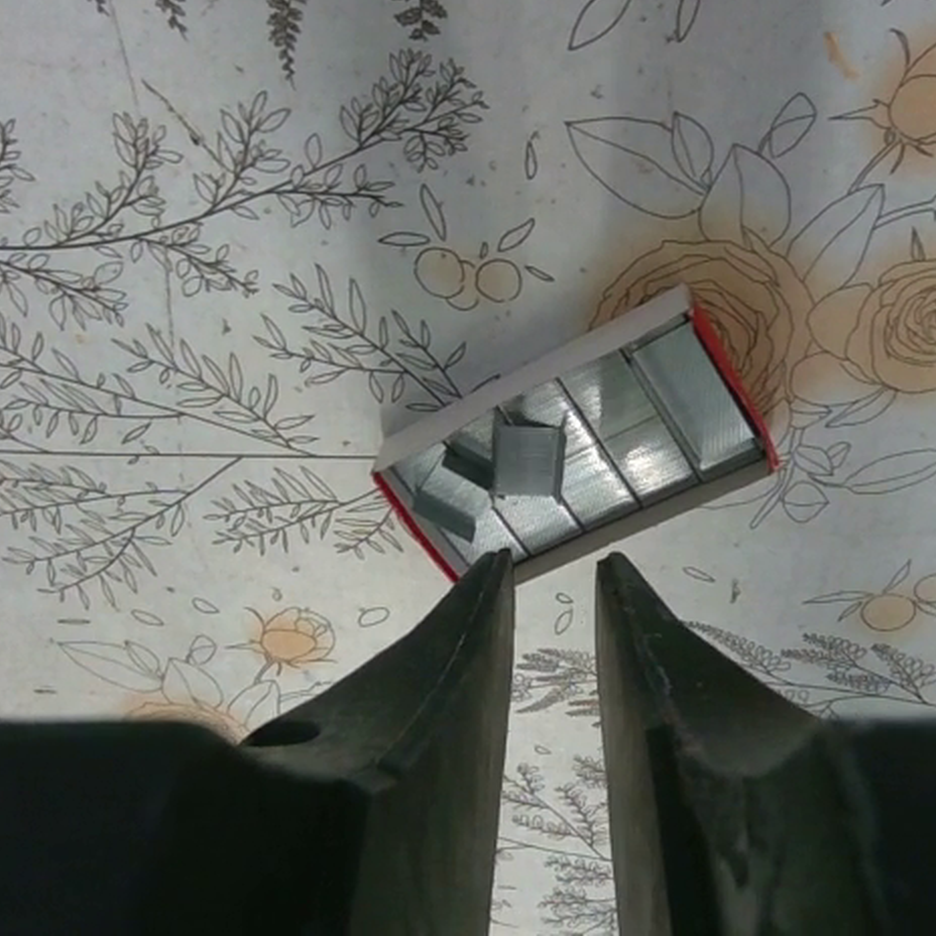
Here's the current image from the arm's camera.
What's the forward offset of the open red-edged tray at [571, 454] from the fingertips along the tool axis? Roughly 1.1 in
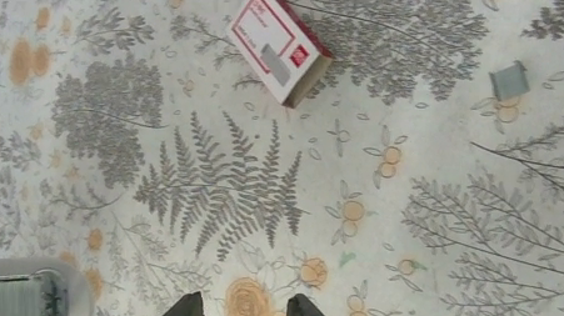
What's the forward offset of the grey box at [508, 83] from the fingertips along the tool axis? Roughly 5.1 in
